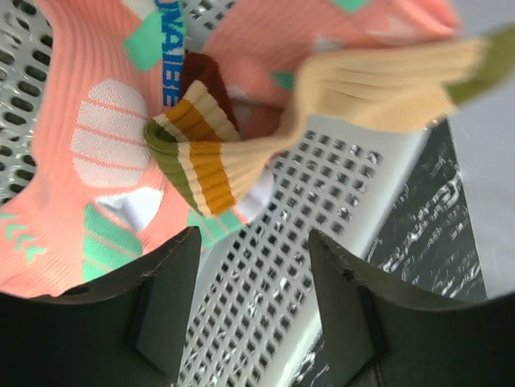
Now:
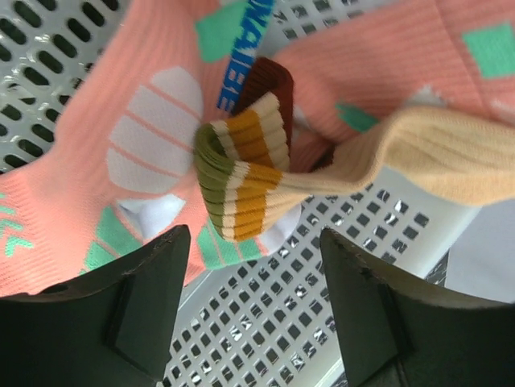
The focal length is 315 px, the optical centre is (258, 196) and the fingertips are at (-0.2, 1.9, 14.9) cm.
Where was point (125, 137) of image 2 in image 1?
[83, 146]
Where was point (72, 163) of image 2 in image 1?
[50, 176]
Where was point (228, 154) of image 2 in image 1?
[177, 140]
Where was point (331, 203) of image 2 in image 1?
[298, 165]
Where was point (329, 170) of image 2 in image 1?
[274, 133]
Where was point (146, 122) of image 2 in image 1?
[96, 130]
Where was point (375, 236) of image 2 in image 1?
[338, 183]
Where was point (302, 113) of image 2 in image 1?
[241, 90]
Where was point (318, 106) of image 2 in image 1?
[253, 81]
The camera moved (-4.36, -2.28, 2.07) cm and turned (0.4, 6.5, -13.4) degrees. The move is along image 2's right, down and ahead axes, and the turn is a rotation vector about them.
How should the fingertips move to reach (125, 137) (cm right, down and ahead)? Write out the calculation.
In image 1: (83, 146)
Lens distortion: small
Corrected for the turn = (83, 146) rotated by (-0.4, -6.5, 13.4) degrees = (51, 98)
Parallax in x = 51 - 125 = -74 px
Pixels from centre = 51 - 258 = -207 px
Depth = (focal length * move right - pixels from centre * move ahead) / parallax = (315 * (-4.36) - (-207) * 2.07) / (-74) = (-1373.4 - (-428.49)) / (-74) = -944.91 / (-74) = 12.8 cm
Right of the camera = (x - centre x) * depth / focal length = (125 - 258) * 12.8 / 315 = -5.4 cm
Down from the camera = (y - centre y) * depth / focal length = (137 - 196) * 12.8 / 315 = -2.4 cm
From the fingertips = (right, down, depth) - fingertips = (-5.4, -2.4, 12.8) - (-0.2, 1.9, 14.9) = (-5.2, -4.3, -2.1) cm
Between the fingers? no
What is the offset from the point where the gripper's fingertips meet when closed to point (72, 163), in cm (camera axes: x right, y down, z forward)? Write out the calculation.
In image 1: (50, 176)
Lens distortion: small
Corrected for the turn = (50, 176) rotated by (-0.4, -6.5, 13.4) degrees = (6, 120)
Parallax in x = 6 - 72 = -66 px
Pixels from centre = 6 - 258 = -252 px
Depth = (focal length * move right - pixels from centre * move ahead) / parallax = (315 * (-4.36) - (-252) * 2.07) / (-66) = (-1373.4 - (-521.64)) / (-66) = -851.76 / (-66) = 12.9 cm
Right of the camera ~ -7.8 cm
Down from the camera ~ -1.4 cm
From the fingertips = (right, down, depth) - fingertips = (-7.8, -1.4, 12.9) - (-0.2, 1.9, 14.9) = (-7.6, -3.3, -2.0) cm
Between the fingers? no
